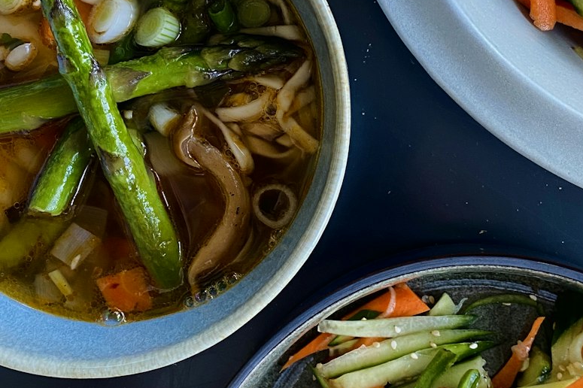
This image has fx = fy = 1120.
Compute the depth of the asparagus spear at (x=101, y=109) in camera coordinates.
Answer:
Depth: 0.356 m.
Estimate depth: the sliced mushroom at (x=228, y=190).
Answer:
It's 0.379 m away.
